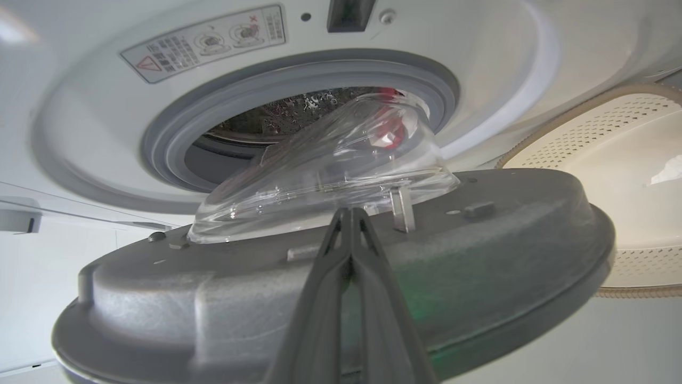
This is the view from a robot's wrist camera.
### Give me the depth of the spot at (629,229). In millimetres, please.
Roughly 336 millimetres.

